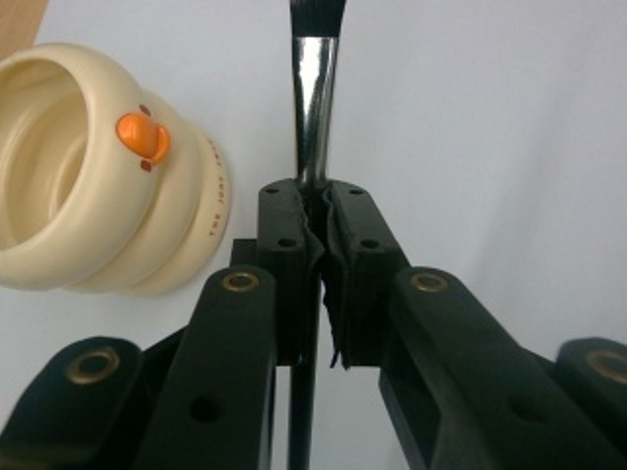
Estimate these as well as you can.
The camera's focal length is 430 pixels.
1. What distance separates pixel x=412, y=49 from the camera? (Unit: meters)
about 0.225 m
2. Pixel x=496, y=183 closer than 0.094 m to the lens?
no
